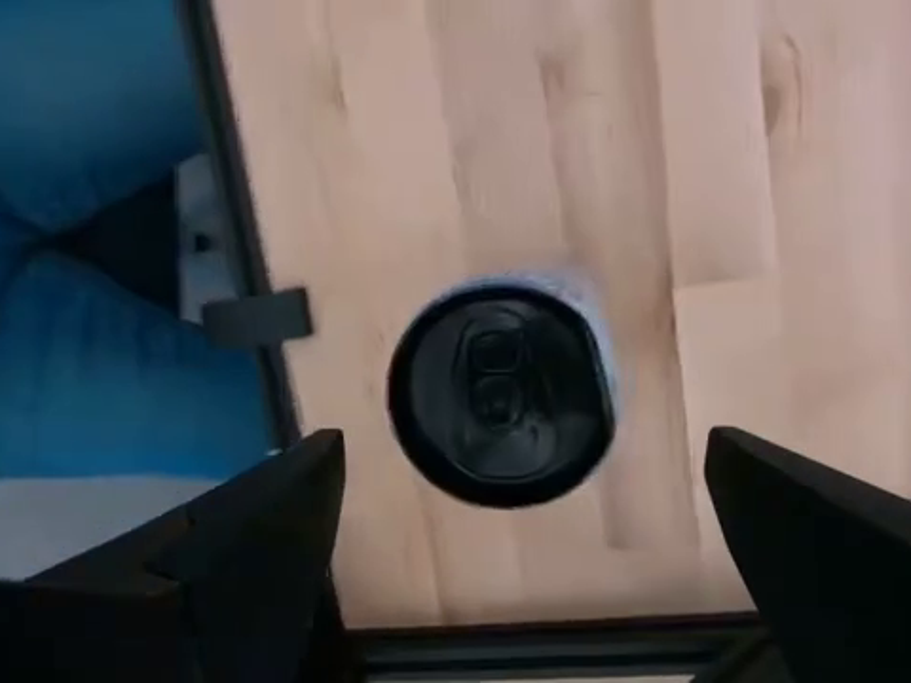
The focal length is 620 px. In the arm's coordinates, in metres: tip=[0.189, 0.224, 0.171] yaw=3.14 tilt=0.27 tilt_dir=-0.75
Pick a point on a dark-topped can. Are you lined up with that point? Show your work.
Dark-topped can: pixel (503, 395)
Where the gripper would land: (547, 405)
Gap right in the picture ≈ -0.010 m
Gap up in the picture ≈ 0.002 m
Picture right, in the arm's axes = (cos(yaw), sin(yaw)) = (cos(3.14), sin(3.14)) = (-1.000, 0.002)
Picture up, in the arm's axes = (-sin(yaw), cos(yaw)) = (-0.002, -1.000)
Move = gap right × picture right + gap up × picture up = -0.010 × (-1.000, 0.002) + 0.002 × (-0.002, -1.000) = (0.010, -0.002) m
Target = tip + move = (0.189, 0.224) + (0.010, -0.002) = (0.199, 0.222) m
Length of the move = √(0.010² + (-0.002)²) = 0.010 m
Lined up (within 0.02 m)? 0.010 < 0.02, so yes
